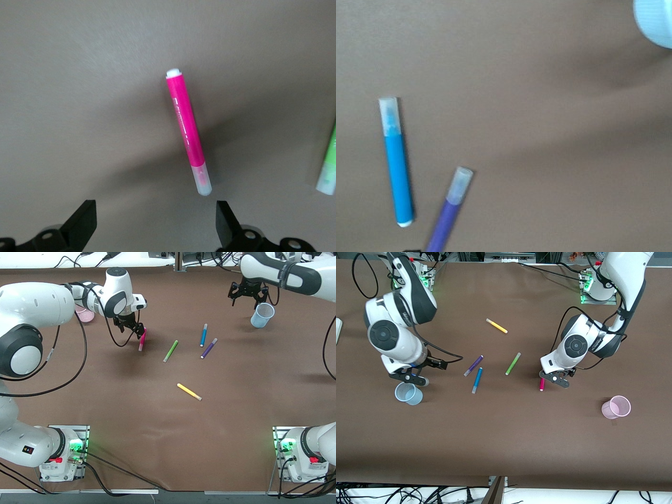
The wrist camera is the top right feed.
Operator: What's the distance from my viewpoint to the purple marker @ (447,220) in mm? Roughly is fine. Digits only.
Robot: 391
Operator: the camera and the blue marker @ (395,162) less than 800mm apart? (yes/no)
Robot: Yes.
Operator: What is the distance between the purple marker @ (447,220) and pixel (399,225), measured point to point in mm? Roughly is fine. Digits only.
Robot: 55
